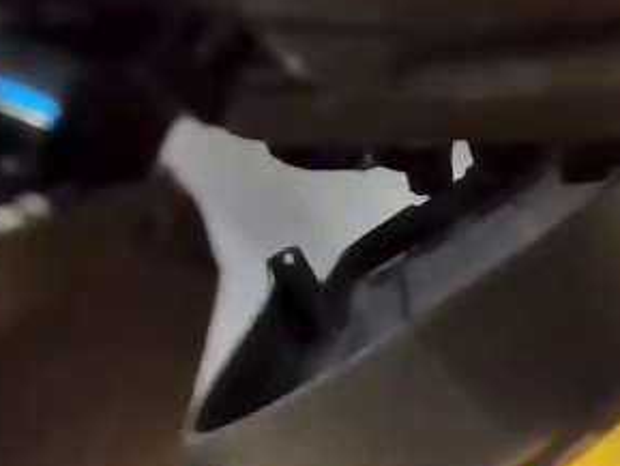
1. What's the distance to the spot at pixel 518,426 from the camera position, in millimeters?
104 millimeters
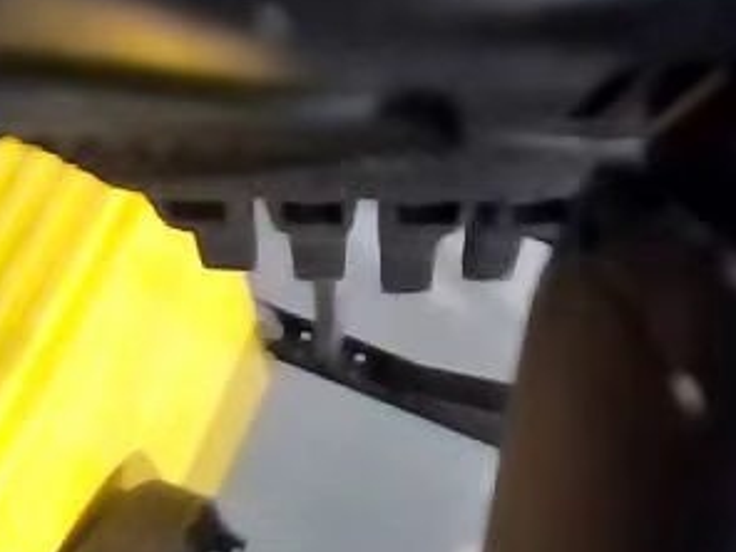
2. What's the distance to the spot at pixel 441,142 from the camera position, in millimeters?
61 millimeters
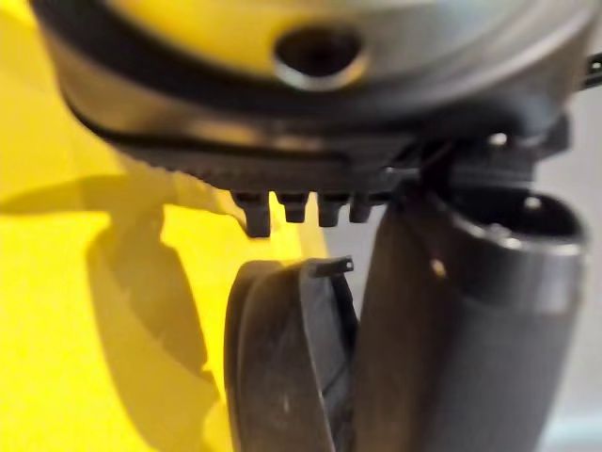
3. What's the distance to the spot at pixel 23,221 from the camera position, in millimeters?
64 millimeters
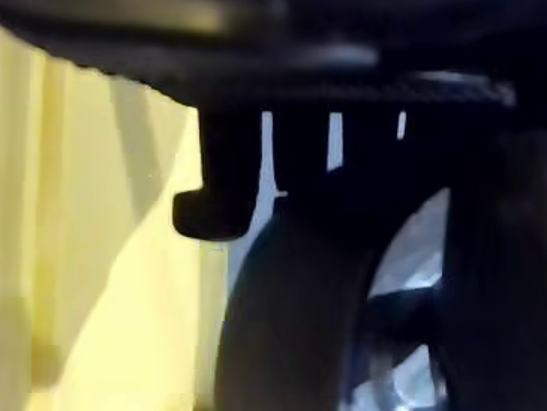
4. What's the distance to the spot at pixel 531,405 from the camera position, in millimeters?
59 millimeters
